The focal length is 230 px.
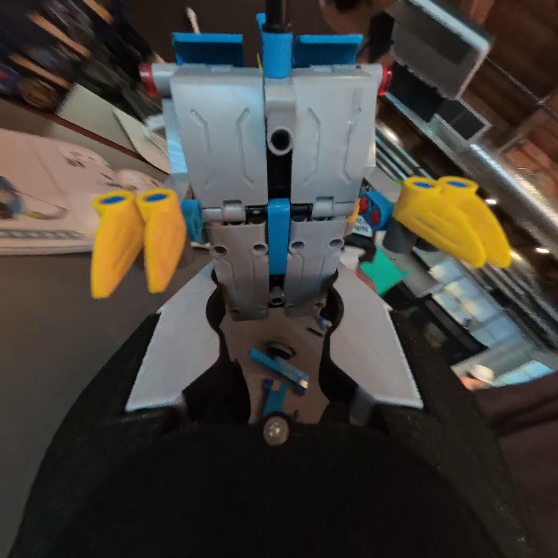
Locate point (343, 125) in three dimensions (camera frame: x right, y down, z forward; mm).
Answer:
(19, -46, 69)

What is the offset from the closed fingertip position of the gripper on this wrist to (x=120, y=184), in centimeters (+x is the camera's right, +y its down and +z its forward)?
(-17.6, -9.1, 10.7)

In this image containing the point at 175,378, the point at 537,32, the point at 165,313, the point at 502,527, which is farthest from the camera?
the point at 537,32

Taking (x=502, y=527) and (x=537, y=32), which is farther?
(x=537, y=32)

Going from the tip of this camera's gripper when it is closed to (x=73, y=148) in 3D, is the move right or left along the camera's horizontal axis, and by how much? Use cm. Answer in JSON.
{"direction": "left", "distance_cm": 20.7}

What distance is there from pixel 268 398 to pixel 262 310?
14.2 centimetres

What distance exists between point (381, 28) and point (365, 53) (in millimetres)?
110

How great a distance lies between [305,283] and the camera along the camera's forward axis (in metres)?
0.114

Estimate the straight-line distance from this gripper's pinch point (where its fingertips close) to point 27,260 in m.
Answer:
0.168

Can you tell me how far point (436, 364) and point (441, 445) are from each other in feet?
0.079

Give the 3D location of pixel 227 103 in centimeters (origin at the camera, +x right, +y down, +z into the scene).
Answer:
(-1.4, -4.7, 6.3)

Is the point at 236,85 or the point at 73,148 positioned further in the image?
the point at 73,148

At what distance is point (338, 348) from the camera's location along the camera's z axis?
76mm

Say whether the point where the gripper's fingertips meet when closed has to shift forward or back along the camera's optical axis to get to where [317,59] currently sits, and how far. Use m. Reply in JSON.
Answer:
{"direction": "back", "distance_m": 0.079}

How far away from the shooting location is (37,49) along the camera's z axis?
0.746 feet

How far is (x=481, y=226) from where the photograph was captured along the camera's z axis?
0.065 metres

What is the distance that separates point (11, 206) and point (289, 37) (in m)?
0.221

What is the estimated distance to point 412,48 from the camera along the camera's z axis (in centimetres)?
66.9

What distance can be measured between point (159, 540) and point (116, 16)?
15.81 inches

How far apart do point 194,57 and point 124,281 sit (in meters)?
0.184

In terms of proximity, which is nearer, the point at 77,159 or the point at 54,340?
the point at 54,340

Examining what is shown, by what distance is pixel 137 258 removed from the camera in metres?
0.230

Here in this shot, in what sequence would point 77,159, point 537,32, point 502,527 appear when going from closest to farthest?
1. point 502,527
2. point 77,159
3. point 537,32

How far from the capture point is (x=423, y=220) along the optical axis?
0.069 metres

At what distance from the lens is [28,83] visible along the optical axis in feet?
0.801

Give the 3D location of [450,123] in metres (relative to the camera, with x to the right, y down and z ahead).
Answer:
(2.160, -1.952, 2.947)

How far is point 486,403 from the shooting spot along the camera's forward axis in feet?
1.232
